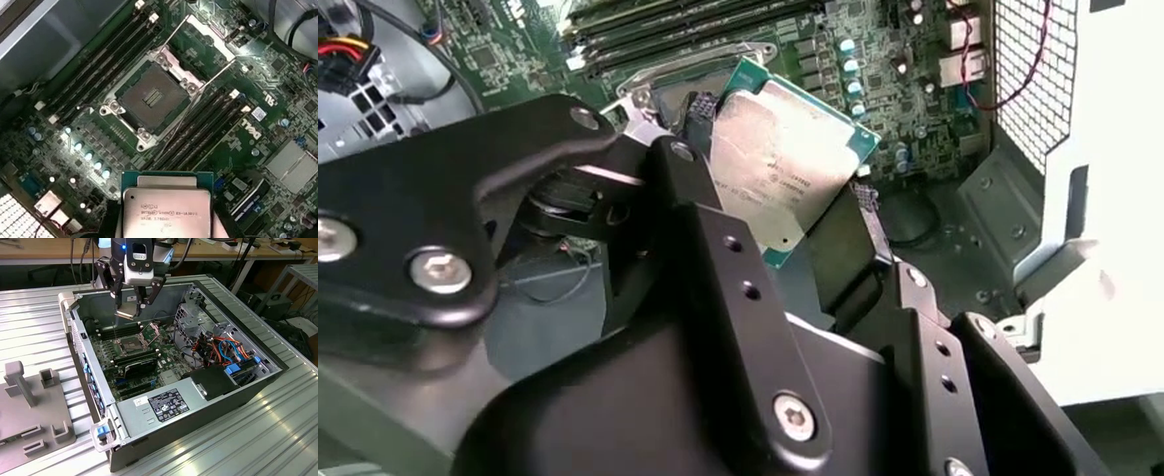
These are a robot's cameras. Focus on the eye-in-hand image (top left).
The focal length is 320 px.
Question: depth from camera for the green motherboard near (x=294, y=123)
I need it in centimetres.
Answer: 35.0

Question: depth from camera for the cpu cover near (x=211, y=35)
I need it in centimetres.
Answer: 29.0

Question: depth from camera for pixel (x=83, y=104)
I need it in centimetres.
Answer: 33.6

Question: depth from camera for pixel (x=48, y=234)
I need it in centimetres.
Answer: 29.9

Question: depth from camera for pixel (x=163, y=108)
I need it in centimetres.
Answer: 33.9

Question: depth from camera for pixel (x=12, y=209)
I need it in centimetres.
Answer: 28.5

